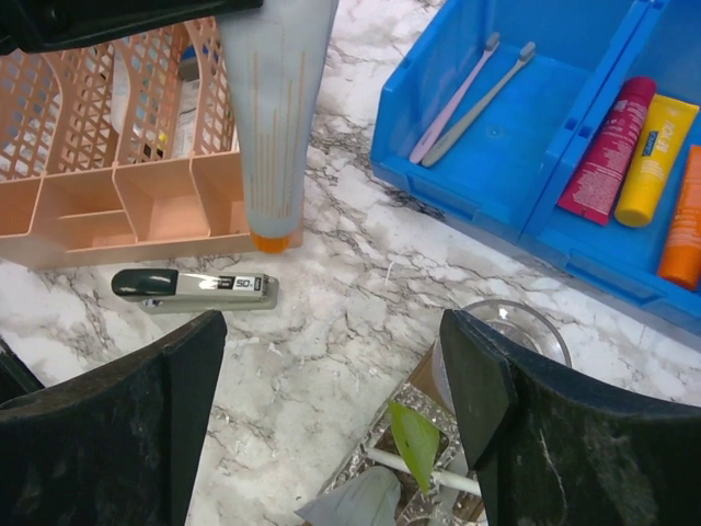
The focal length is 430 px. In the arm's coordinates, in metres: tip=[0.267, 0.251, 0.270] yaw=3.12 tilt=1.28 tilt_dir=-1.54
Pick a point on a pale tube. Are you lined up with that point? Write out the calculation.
Pale tube: at (276, 43)
Going straight down, the gripper lands at: (392, 392)
Error right in the picture ≈ -0.017 m
Error up in the picture ≈ 0.105 m
Picture right, in the arm's axes = (cos(yaw), sin(yaw)) = (cos(3.12), sin(3.12)) = (-1.000, 0.022)
Picture up, in the arm's axes = (-sin(yaw), cos(yaw)) = (-0.022, -1.000)
Move = error right × picture right + error up × picture up = -0.017 × (-1.000, 0.022) + 0.105 × (-0.022, -1.000) = (0.015, -0.105) m
Goal = tip + move = (0.267, 0.251) + (0.015, -0.105) = (0.282, 0.146) m
Distance to move = √(0.015² + (-0.105)²) = 0.106 m
Lined up (within 0.02 m)? 0.106 ≥ 0.02, so no
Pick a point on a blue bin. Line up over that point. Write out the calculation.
Blue bin: at (487, 183)
Going straight down, the gripper lands at: (392, 392)
Error right in the picture ≈ 0.106 m
Error up in the picture ≈ 0.196 m
Picture right, in the arm's axes = (cos(yaw), sin(yaw)) = (cos(3.12), sin(3.12)) = (-1.000, 0.022)
Picture up, in the arm's axes = (-sin(yaw), cos(yaw)) = (-0.022, -1.000)
Move = error right × picture right + error up × picture up = 0.106 × (-1.000, 0.022) + 0.196 × (-0.022, -1.000) = (-0.110, -0.194) m
Goal = tip + move = (0.267, 0.251) + (-0.110, -0.194) = (0.157, 0.057) m
Distance to move = √((-0.110)² + (-0.194)²) = 0.223 m
Lined up before the move (within 0.02 m)? 0.223 ≥ 0.02, so no
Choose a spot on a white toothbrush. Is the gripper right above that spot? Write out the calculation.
White toothbrush: at (454, 134)
Going straight down, the gripper lands at: (392, 392)
Error right in the picture ≈ 0.078 m
Error up in the picture ≈ 0.253 m
Picture right, in the arm's axes = (cos(yaw), sin(yaw)) = (cos(3.12), sin(3.12)) = (-1.000, 0.022)
Picture up, in the arm's axes = (-sin(yaw), cos(yaw)) = (-0.022, -1.000)
Move = error right × picture right + error up × picture up = 0.078 × (-1.000, 0.022) + 0.253 × (-0.022, -1.000) = (-0.084, -0.251) m
Goal = tip + move = (0.267, 0.251) + (-0.084, -0.251) = (0.183, 0.000) m
Distance to move = √((-0.084)² + (-0.251)²) = 0.265 m
Lined up (within 0.02 m)? 0.265 ≥ 0.02, so no
